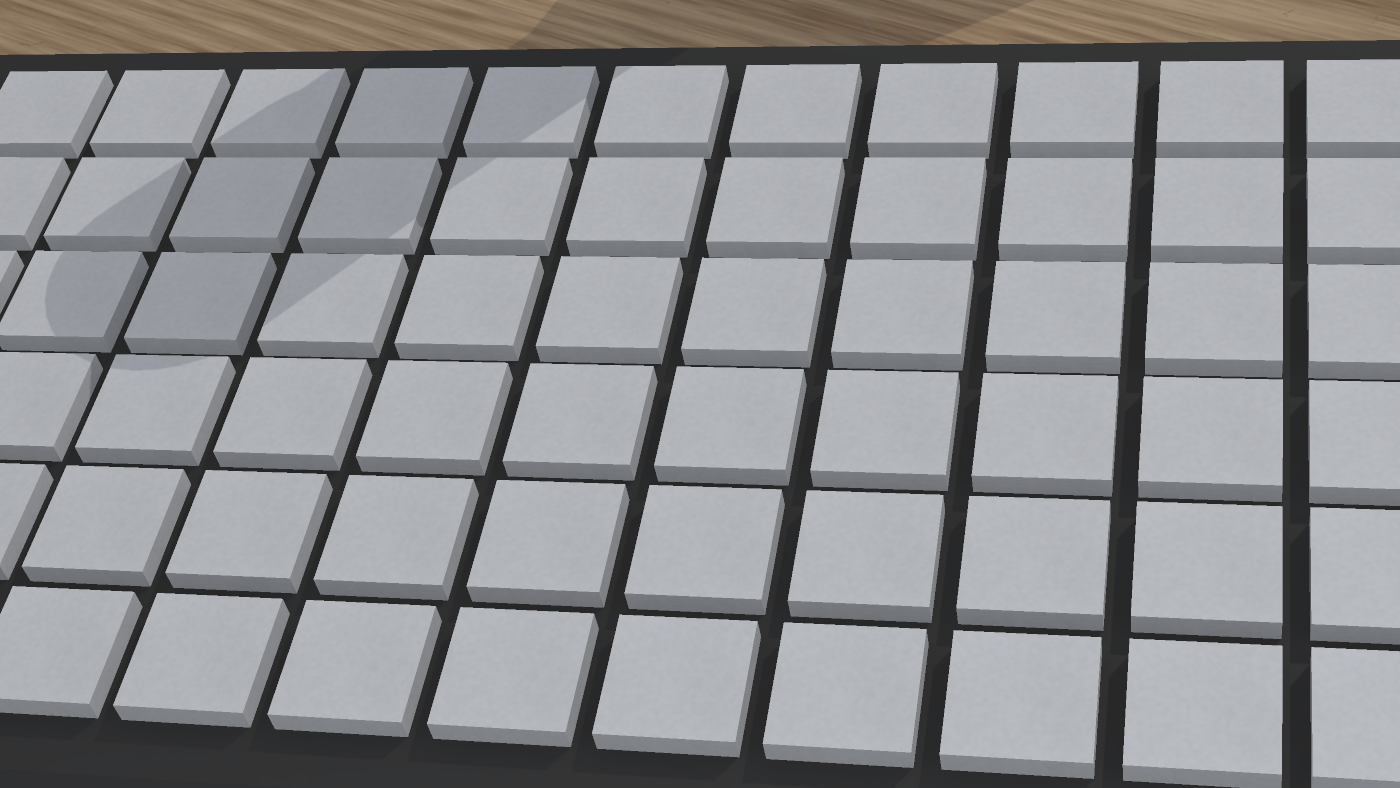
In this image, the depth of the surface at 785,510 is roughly 26.9 cm.
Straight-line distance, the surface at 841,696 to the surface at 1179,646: 3.7 cm.
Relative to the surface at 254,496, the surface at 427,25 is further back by 8.5 cm.
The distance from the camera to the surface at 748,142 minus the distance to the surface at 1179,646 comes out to 6.4 cm.
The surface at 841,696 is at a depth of 24.7 cm.
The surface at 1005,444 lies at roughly 26.7 cm from the camera.
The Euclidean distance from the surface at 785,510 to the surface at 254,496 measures 6.6 cm.
